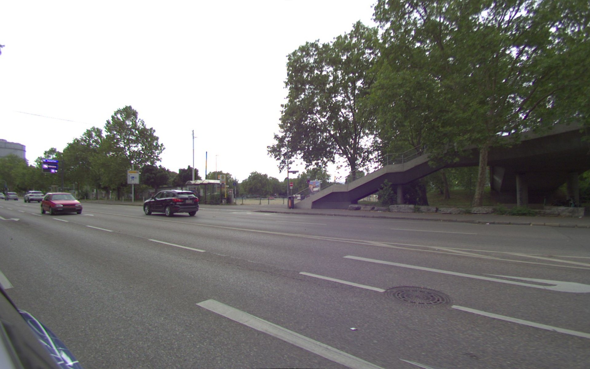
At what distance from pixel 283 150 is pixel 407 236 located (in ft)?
80.7

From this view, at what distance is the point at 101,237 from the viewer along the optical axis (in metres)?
9.67

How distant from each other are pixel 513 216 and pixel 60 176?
246ft

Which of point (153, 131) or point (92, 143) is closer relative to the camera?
point (153, 131)

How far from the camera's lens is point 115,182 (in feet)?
149

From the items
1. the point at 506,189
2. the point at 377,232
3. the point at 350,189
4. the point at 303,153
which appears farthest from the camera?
the point at 506,189

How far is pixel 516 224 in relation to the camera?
1413 cm

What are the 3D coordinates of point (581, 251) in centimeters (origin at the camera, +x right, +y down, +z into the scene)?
(645, 147, 679)

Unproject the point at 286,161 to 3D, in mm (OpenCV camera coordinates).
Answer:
(-395, -2215, 32625)

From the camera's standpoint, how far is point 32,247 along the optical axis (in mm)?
7835

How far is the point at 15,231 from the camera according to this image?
11.4 meters

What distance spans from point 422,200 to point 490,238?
21.3 m

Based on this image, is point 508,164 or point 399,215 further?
point 508,164

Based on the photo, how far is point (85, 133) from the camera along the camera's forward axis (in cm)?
5722

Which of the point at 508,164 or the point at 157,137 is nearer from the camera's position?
the point at 508,164

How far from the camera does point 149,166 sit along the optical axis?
1730 inches

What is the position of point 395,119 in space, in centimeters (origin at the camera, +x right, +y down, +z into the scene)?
(562, -330, 1638)

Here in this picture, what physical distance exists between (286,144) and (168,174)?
20.9 meters

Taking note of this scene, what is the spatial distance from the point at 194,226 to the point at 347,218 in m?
9.18

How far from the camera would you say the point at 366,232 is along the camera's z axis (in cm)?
1080

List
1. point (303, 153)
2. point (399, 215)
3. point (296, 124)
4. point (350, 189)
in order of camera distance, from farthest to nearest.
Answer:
point (303, 153) > point (296, 124) > point (350, 189) > point (399, 215)

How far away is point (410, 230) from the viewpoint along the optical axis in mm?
11530

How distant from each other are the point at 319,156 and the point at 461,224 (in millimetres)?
24256
